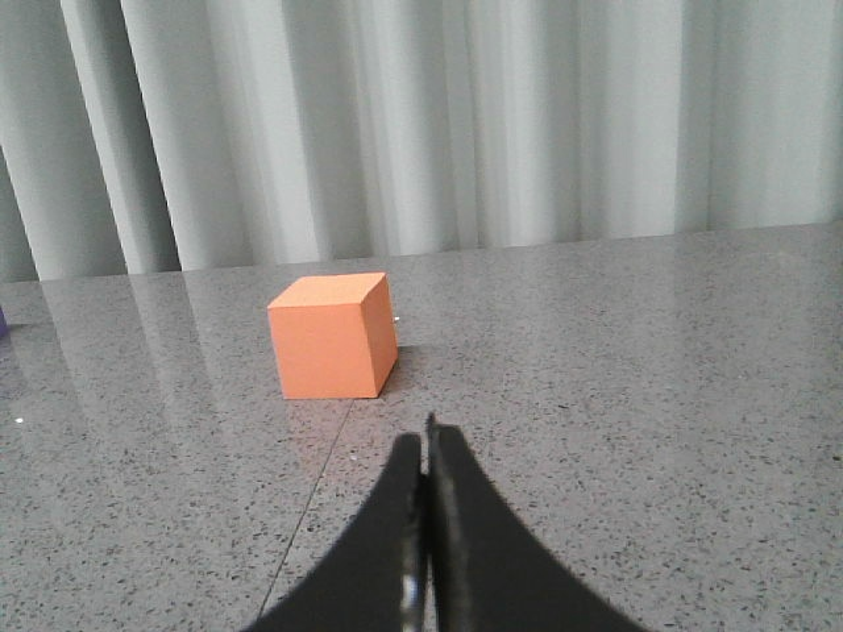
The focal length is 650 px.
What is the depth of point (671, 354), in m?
0.407
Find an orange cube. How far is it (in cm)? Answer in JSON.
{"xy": [332, 336], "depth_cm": 38.6}
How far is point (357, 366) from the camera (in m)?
0.389
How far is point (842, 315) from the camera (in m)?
0.436
